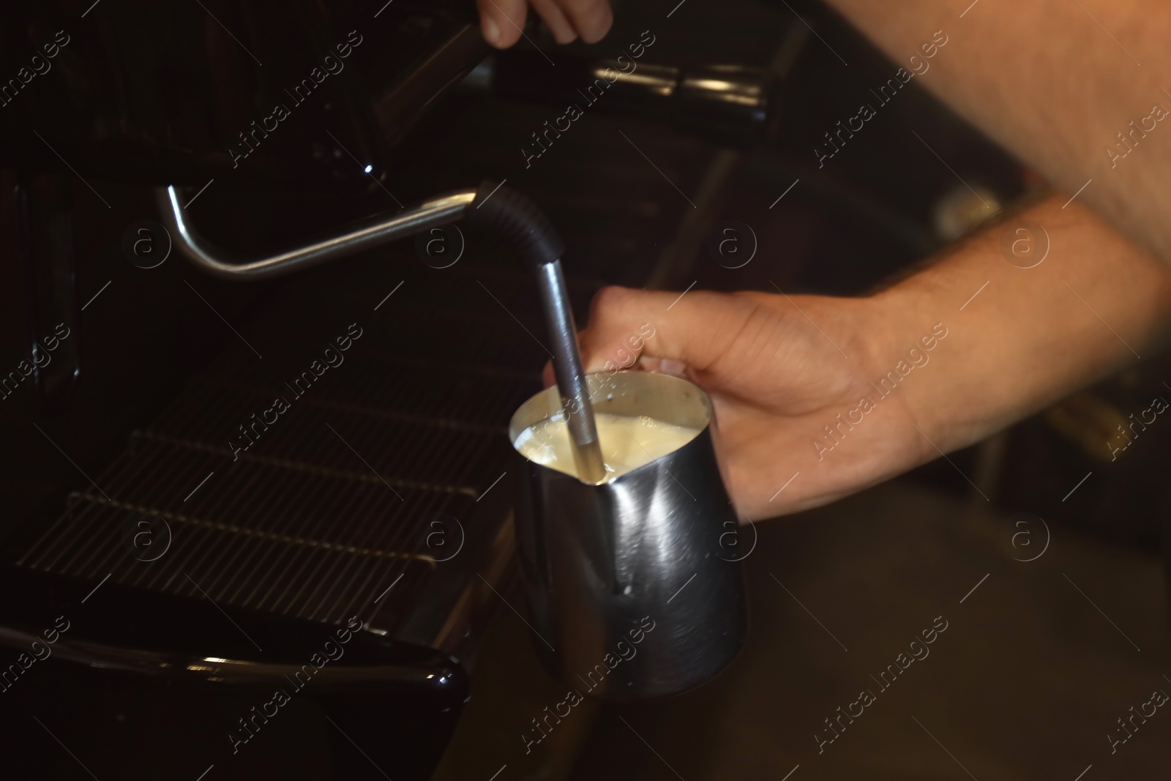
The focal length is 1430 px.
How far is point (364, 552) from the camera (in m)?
0.610
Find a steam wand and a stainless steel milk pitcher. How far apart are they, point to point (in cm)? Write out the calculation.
Steam wand: pixel (421, 220), depth: about 48.1 cm
Stainless steel milk pitcher: pixel (631, 554), depth: about 49.6 cm
Offset across the image: about 13.5 cm
Depth offset = 49.6 - 48.1 = 1.5 cm
Straight-line distance = sqrt(offset across the image^2 + depth offset^2) = sqrt(13.5^2 + 1.5^2) = 13.6 cm
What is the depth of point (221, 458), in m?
0.669
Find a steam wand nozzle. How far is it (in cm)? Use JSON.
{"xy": [554, 306], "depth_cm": 47.7}
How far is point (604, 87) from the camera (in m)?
0.641
